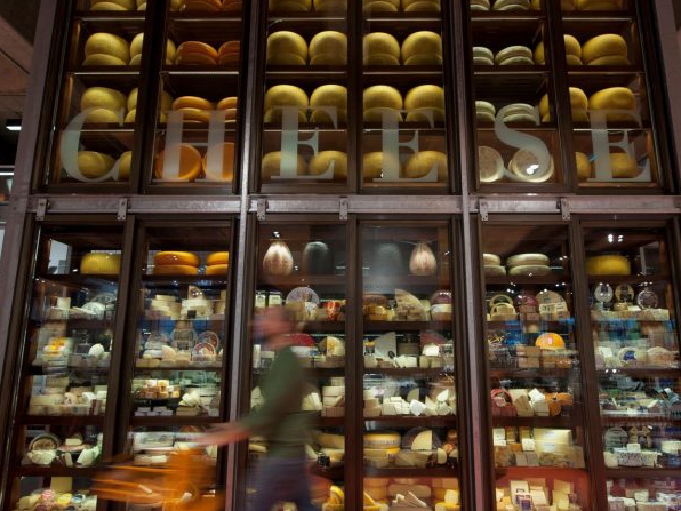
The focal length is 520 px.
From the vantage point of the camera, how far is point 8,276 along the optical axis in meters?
4.42

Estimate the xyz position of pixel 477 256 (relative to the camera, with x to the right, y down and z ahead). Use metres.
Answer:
(1.15, 0.01, 4.29)

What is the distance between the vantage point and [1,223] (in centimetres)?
870

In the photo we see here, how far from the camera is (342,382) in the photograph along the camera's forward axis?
4.28 metres

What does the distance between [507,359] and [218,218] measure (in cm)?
272

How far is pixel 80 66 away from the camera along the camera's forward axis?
16.2ft

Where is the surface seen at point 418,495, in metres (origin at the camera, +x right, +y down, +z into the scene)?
(0.63, 1.90, 4.13)

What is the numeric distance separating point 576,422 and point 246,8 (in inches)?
187

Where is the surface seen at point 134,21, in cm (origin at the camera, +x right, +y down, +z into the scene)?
(-203, -232, 508)

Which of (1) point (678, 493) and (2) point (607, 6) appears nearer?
(1) point (678, 493)

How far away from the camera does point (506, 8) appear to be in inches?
194

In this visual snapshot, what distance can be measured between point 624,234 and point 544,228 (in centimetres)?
76

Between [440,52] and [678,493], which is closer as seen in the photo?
[678,493]

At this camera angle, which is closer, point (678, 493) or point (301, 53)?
point (678, 493)

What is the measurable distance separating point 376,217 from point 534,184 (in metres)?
1.42

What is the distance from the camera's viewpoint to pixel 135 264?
4.45 metres

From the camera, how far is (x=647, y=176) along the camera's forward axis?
4565 millimetres

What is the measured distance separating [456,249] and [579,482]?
2.09 m

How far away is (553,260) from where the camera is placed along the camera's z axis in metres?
4.55

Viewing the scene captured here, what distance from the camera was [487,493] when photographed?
156 inches

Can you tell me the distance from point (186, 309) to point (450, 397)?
2.35m
